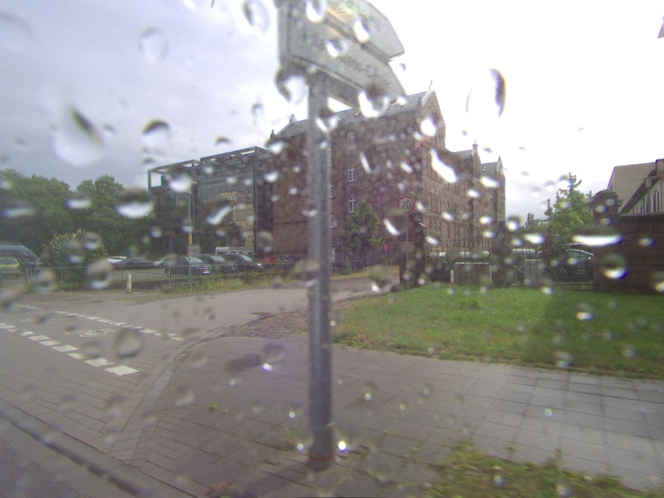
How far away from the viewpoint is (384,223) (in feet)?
161

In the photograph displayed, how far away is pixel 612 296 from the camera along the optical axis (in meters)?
10.4

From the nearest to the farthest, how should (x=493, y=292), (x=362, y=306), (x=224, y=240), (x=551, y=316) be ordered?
(x=551, y=316) → (x=362, y=306) → (x=493, y=292) → (x=224, y=240)

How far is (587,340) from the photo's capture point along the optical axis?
19.7 feet

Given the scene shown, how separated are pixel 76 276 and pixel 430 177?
3869cm

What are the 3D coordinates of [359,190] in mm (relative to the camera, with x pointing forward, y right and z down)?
(50960, 3442, -7023)

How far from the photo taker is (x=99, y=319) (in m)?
9.63

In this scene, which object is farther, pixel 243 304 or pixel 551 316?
pixel 243 304

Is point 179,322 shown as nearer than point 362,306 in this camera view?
Yes

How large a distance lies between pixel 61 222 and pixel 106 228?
655cm

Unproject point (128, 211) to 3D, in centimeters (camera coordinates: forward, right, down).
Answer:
(6779, -3346, -587)

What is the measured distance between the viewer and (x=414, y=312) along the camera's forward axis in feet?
30.0

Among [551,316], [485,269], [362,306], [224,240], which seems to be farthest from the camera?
[224,240]

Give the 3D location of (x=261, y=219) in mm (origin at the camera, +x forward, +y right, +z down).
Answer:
(60550, -10422, -4130)

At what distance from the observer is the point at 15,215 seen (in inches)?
2225

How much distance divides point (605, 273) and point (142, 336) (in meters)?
12.3

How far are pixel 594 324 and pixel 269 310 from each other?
26.1ft

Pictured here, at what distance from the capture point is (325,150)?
278cm

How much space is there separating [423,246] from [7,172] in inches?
2826

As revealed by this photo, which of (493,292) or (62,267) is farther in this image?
(62,267)

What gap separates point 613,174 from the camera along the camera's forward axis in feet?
202

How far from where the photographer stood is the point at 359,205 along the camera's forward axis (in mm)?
43463

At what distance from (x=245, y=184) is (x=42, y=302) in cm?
4869
